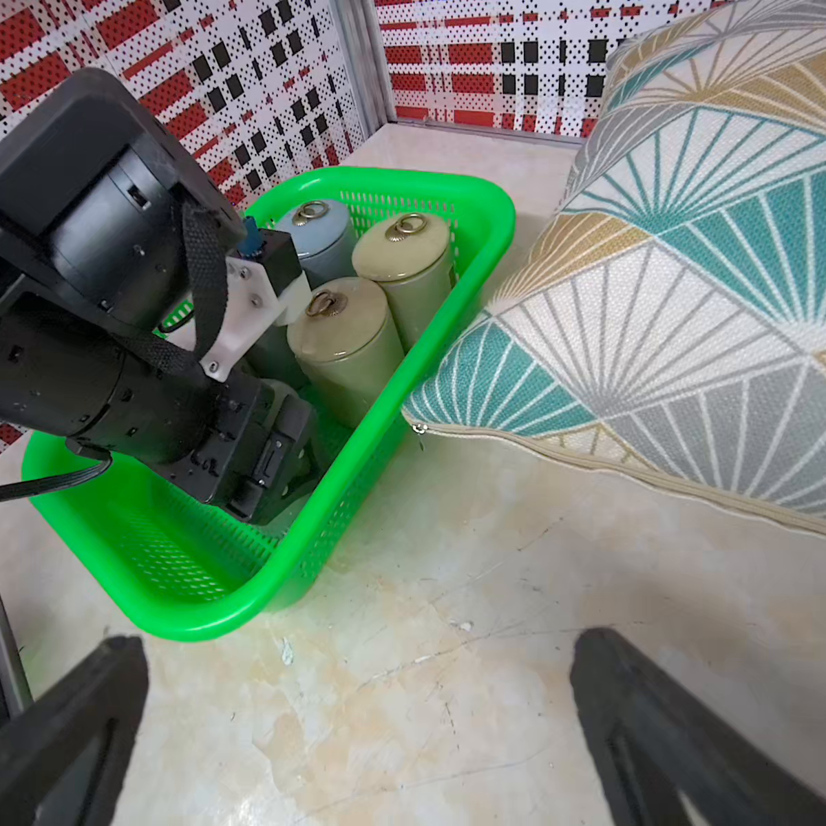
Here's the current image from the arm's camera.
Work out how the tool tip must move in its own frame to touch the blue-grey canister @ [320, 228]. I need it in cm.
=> 3 centimetres to the left, 4 centimetres up, 37 centimetres forward
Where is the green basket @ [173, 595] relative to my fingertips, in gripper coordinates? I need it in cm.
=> 10 centimetres to the left, 12 centimetres down, 13 centimetres forward
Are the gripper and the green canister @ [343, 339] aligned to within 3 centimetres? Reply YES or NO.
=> YES
